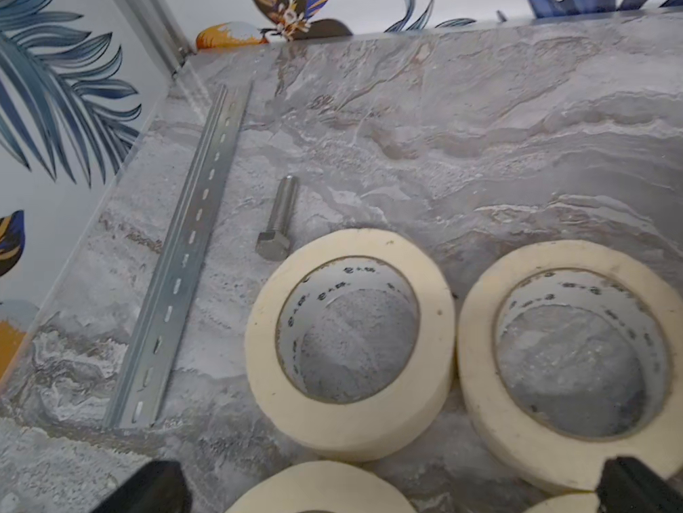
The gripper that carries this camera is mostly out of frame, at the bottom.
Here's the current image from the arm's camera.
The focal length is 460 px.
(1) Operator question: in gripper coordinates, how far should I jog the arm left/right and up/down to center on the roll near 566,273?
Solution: Right by 93 millimeters / down by 39 millimeters.
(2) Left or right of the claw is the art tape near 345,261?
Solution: Left.
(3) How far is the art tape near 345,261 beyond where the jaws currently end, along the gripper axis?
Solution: 172 millimeters.
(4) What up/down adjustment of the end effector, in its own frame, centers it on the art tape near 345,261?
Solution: Down by 49 millimeters.
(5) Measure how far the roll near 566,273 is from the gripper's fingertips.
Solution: 175 millimeters.
